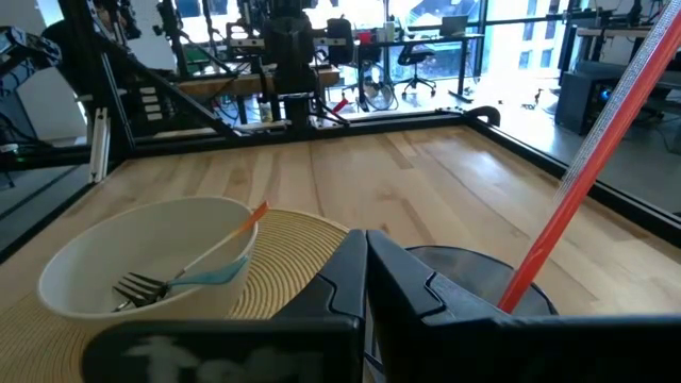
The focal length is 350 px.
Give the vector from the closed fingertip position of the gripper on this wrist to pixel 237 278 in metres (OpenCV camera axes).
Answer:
(-0.093, 0.054, 0.174)

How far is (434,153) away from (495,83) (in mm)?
4539

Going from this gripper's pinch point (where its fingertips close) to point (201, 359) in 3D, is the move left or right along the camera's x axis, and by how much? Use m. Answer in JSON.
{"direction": "left", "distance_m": 0.024}

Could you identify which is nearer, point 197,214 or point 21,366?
point 21,366

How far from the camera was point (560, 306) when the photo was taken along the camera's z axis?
0.290 m

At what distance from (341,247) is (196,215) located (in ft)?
1.044

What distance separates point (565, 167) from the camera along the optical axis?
0.493 metres

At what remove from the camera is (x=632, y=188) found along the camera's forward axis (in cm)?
214.9

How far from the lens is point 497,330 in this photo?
3.9cm

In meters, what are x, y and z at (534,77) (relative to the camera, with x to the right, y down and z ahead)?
(2.493, -1.432, 4.371)

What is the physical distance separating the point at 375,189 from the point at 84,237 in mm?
350

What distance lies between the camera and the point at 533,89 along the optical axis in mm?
4173

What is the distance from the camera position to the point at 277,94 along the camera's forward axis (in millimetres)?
695

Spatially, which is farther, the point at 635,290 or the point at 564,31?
the point at 564,31

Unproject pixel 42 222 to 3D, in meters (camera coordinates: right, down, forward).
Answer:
(-0.414, 0.046, 0.480)

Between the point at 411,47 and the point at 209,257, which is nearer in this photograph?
the point at 209,257

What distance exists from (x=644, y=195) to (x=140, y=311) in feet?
8.884

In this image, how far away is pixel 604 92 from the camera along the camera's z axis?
9.529 feet

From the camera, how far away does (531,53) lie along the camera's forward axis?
4300 millimetres

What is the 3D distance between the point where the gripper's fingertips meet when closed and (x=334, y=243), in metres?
0.287

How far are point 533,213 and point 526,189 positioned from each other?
6.8cm

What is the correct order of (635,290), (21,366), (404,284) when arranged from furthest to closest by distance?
(635,290) > (21,366) > (404,284)

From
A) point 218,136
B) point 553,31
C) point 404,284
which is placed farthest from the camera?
point 553,31

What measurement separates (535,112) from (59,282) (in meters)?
4.301

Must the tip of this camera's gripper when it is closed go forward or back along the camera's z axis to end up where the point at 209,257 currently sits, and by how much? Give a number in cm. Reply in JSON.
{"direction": "forward", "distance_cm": 22.2}

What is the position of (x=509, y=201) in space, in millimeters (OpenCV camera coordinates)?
(224, 15, 454)

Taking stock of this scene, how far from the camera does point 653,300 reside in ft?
0.949
